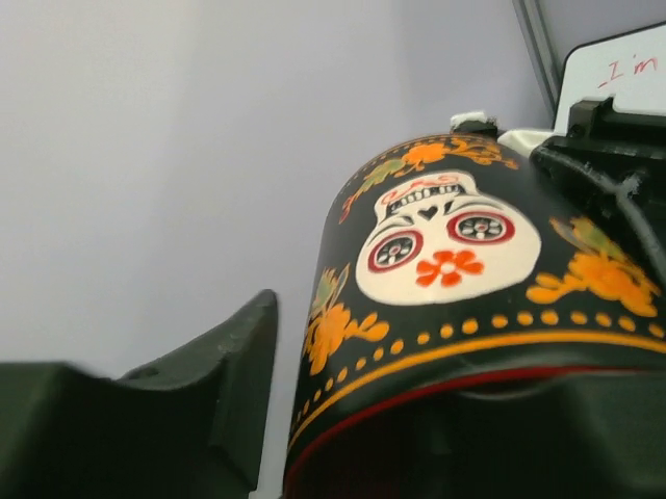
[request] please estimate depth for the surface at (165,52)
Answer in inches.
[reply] 16.5
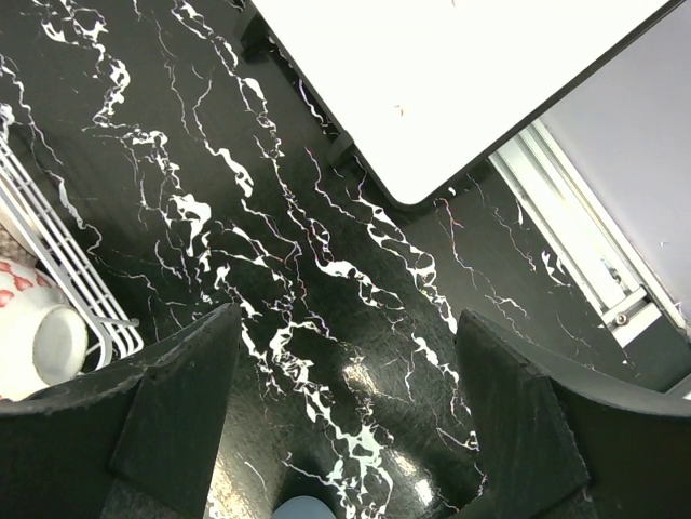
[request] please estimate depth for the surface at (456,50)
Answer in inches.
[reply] 12.0
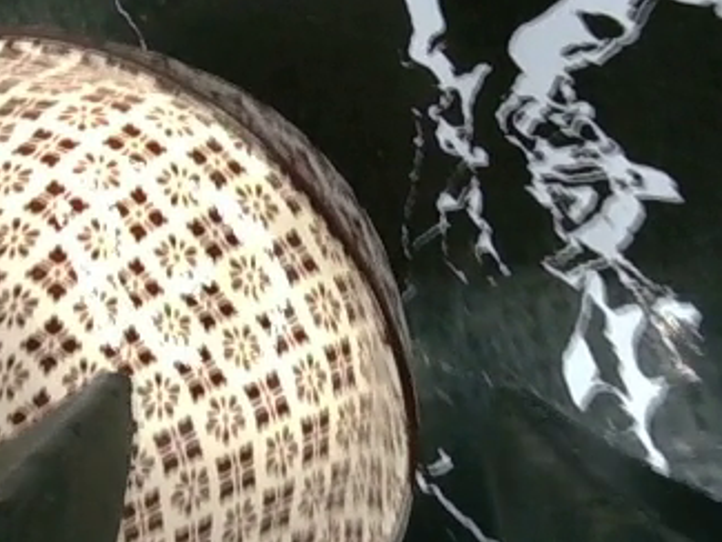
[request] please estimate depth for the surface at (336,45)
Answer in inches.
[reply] 6.6
